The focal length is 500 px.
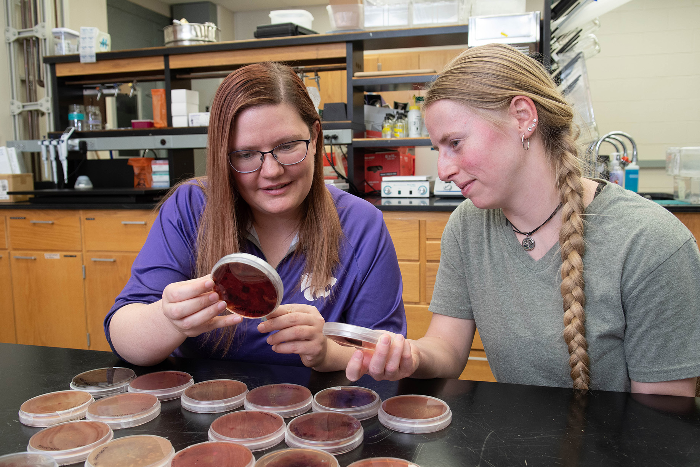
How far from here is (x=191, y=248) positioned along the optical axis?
119cm

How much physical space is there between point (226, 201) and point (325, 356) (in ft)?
1.39

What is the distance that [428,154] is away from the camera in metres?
5.67

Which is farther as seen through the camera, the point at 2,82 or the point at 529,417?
the point at 2,82

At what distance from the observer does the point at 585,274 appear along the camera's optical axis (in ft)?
3.27

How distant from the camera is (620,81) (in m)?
5.12

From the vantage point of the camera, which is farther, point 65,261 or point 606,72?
point 606,72

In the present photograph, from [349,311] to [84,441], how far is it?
0.65 metres

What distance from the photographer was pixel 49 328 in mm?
3133

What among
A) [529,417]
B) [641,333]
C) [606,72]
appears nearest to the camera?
[529,417]

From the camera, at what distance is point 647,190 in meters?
5.15

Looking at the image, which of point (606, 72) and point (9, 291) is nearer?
point (9, 291)

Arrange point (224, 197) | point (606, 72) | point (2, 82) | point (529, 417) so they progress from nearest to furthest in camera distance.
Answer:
point (529, 417)
point (224, 197)
point (2, 82)
point (606, 72)

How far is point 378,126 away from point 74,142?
2.08 meters

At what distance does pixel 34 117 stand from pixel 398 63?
134 inches

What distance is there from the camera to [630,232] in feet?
3.17

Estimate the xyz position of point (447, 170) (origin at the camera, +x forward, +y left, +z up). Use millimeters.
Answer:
(1033, -203, 131)

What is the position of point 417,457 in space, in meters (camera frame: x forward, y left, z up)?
(0.64, -0.09, -0.29)

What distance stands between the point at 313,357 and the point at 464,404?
0.29 metres

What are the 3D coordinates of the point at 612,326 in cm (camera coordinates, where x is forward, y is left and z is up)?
(97, -51, -18)

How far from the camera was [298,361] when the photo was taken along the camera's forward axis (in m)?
1.19

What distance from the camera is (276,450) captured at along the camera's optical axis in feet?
2.18

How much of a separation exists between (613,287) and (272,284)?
2.15ft
